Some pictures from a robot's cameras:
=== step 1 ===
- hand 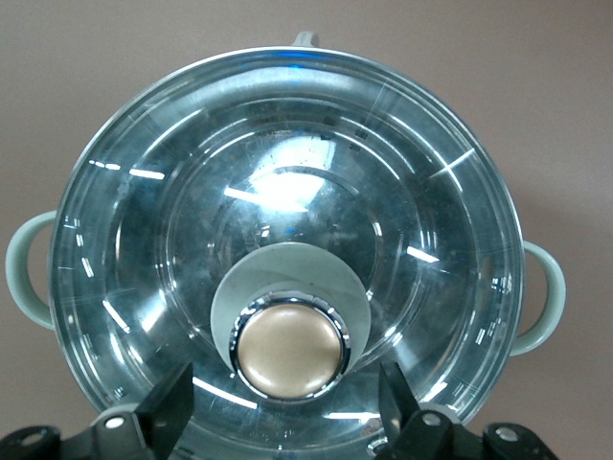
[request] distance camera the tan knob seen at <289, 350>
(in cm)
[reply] around 13.6cm
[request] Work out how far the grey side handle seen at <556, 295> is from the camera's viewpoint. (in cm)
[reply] around 21.3cm
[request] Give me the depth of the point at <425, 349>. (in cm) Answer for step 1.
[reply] around 22.1cm
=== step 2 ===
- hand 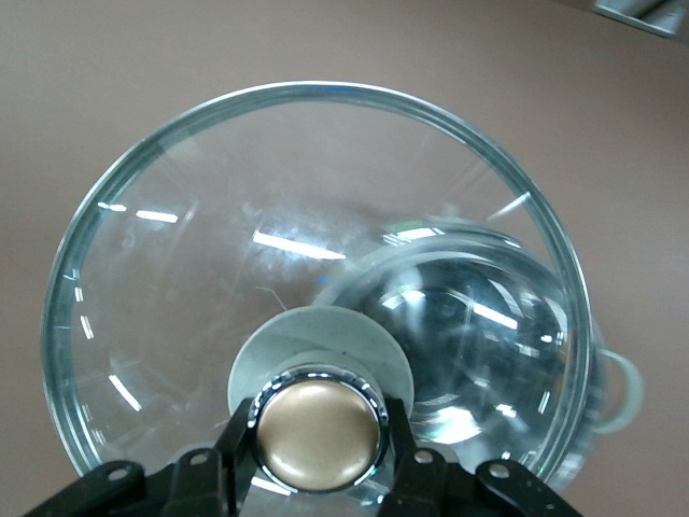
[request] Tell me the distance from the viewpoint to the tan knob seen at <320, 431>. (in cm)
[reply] around 13.2cm
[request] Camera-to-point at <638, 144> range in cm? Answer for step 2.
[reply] around 42.8cm
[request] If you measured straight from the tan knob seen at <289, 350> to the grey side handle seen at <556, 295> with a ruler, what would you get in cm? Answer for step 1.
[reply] around 17.0cm
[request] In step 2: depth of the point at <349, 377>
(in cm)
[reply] around 13.4cm
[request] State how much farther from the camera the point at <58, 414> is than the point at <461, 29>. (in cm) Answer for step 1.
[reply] around 4.9cm
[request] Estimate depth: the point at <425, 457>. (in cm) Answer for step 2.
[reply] around 11.5cm
